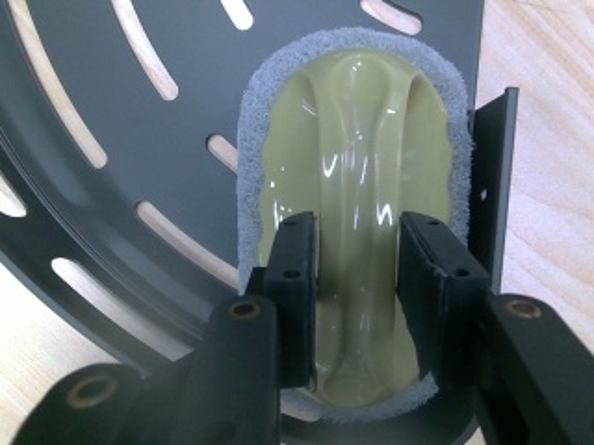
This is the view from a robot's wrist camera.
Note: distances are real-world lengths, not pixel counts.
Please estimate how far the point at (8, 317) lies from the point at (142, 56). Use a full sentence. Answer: Measured point to point, the point at (8, 317) and the point at (142, 56) are 12.7 centimetres apart.
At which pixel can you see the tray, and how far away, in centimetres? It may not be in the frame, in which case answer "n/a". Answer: (116, 112), 16.9 centimetres
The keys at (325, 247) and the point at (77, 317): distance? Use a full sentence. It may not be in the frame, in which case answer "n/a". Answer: n/a
